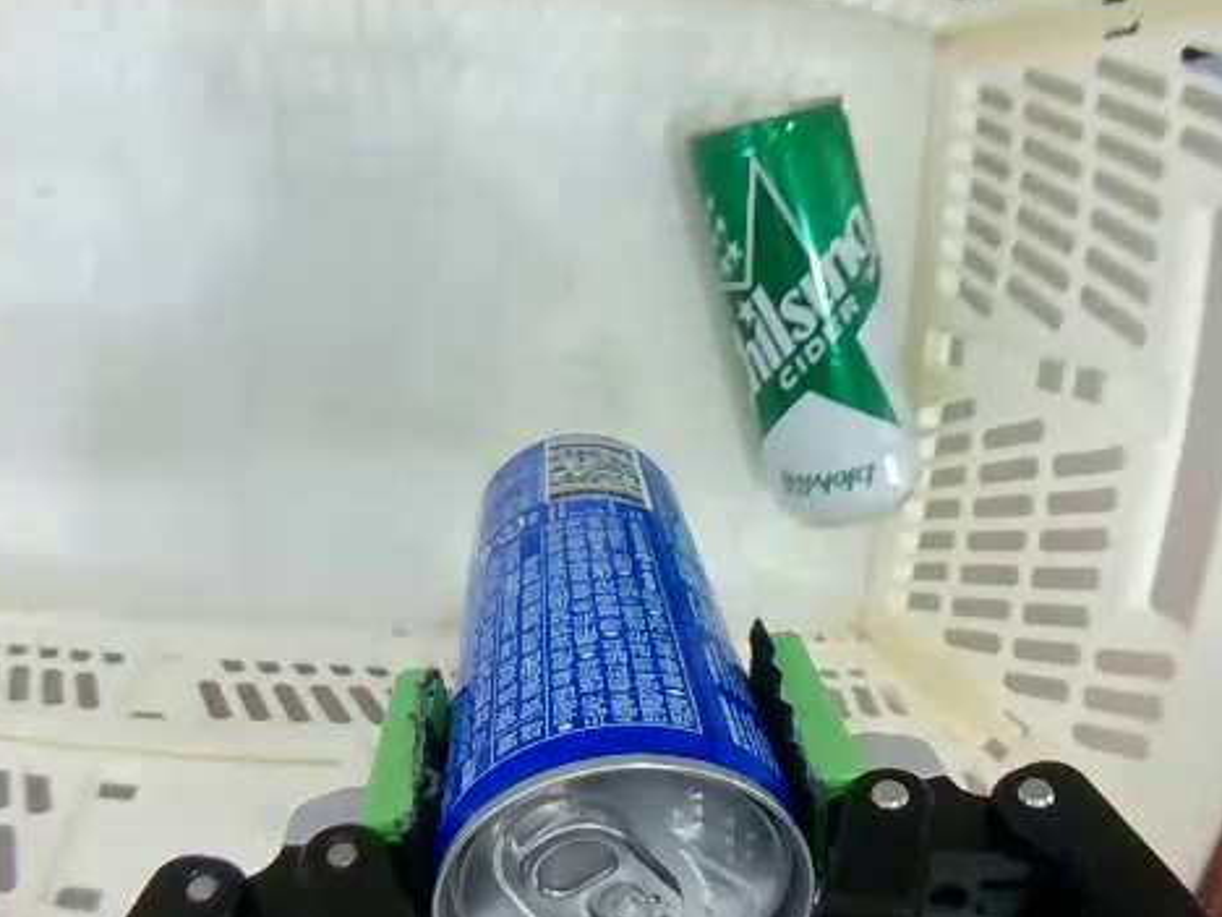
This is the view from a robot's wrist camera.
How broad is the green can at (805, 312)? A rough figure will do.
roughly 5 cm

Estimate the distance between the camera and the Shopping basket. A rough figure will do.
roughly 24 cm

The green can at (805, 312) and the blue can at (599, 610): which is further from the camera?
the green can

